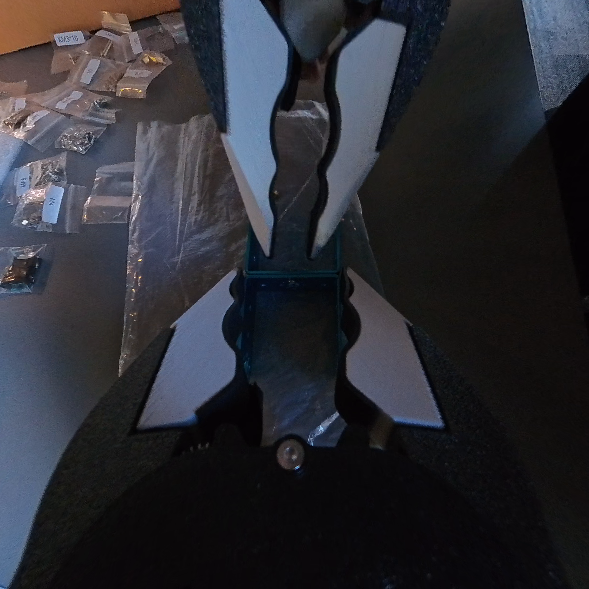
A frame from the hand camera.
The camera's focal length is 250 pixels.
Please tell me the depth of the spot at pixel (49, 346) as seen from the camera. Answer in centimeters.

16.9 cm

Please tell me the depth of the spot at pixel (202, 280) as seen from the camera. Answer in centimeters.

17.4 cm

Please tell me the depth of the spot at pixel (229, 7) as seen from the camera. Answer in centimeters.

8.6 cm

Please tell me the depth of the spot at pixel (275, 39) as seen from the camera. Answer in centimeters.

9.1 cm

Please tell me the depth of the spot at pixel (109, 381) as seen from the camera. Answer in centimeters.

15.9 cm

Please tell me the depth of the spot at pixel (143, 156) as seen from the camera. Answer in centimeters.

21.5 cm

The spot at pixel (143, 156) from the spot at pixel (19, 342), distance in centimeters?

17.0 cm

